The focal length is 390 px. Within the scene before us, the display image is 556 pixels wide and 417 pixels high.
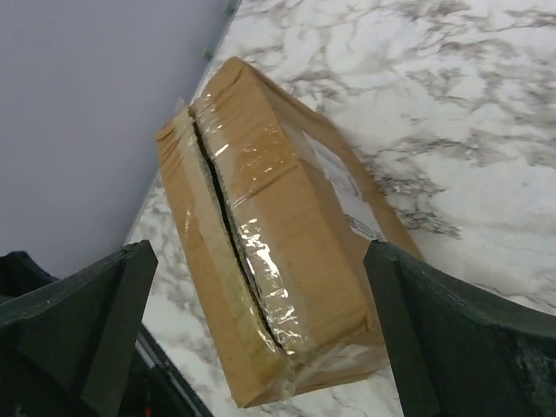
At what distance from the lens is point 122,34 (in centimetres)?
67.8

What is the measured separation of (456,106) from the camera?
0.45 m

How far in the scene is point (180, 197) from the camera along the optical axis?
0.38 m

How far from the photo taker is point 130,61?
70.5cm

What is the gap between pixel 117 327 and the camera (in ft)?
0.39

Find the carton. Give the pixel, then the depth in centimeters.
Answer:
[271, 257], 29.1 centimeters

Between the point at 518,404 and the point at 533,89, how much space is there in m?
0.43

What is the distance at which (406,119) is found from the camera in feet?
1.58

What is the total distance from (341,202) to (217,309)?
13.4 cm

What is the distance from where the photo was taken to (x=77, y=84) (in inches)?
26.03

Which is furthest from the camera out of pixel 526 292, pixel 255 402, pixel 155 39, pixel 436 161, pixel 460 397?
pixel 155 39

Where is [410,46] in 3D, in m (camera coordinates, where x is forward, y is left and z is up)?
(0.500, -0.171, 0.210)

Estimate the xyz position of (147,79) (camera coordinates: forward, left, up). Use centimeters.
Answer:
(74.1, 25.0, 24.8)

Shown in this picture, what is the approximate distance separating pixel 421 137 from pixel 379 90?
0.09 meters

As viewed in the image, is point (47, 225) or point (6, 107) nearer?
point (6, 107)

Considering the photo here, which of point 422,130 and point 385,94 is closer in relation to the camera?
point 422,130

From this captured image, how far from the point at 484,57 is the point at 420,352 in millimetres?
443

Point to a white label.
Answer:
(343, 184)

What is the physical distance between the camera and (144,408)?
0.63 metres
